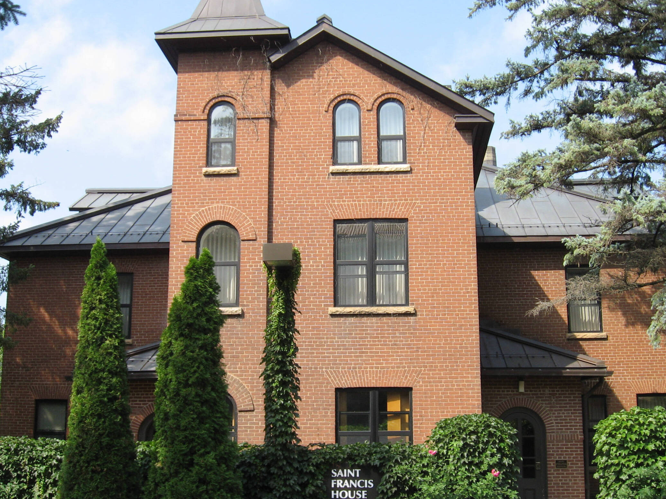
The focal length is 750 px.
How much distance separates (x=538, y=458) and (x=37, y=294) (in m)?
13.5

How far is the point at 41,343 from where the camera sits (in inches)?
777

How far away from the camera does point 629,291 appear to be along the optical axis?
61.5ft

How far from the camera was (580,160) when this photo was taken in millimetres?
15323

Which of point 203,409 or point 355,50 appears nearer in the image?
point 203,409

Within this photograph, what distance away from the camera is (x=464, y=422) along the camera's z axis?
12780mm

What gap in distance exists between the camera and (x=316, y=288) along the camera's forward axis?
52.2ft

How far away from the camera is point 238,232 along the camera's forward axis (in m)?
16.3

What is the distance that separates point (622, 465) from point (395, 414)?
4.68m

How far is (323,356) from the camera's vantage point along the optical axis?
51.1ft

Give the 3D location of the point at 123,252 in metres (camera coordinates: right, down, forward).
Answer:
(-5.49, 0.09, 19.77)

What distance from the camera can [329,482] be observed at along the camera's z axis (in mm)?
12614

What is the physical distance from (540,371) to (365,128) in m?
6.73

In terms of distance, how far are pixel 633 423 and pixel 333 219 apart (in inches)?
285

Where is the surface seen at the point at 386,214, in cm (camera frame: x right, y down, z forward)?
(117, -77, 1614)

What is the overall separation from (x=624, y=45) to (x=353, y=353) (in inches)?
349

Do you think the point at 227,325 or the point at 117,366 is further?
the point at 227,325

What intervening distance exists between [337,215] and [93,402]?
6.65m

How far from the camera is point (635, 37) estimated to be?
15.8 meters

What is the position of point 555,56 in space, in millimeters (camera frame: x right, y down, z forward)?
(5140, -4462, 17191)
